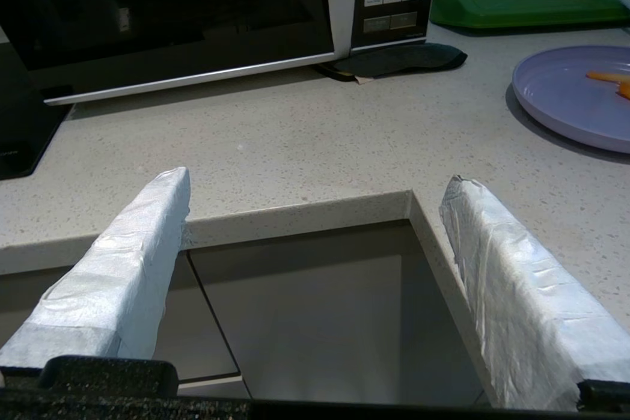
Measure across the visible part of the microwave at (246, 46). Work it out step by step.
Real size ≈ 42.8 cm
Edges: (13, 46), (382, 46)
Size in pixels = 382 - 13 = 369 px
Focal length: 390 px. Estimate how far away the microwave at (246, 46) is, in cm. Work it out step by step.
Depth = focal length · real size / size in pixels = 390 · 42.8 / 369 = 45.2 cm
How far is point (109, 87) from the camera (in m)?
0.468
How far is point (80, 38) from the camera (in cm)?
42.8
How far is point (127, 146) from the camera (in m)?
0.448
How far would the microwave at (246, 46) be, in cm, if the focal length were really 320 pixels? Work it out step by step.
Depth = focal length · real size / size in pixels = 320 · 42.8 / 369 = 37.1 cm
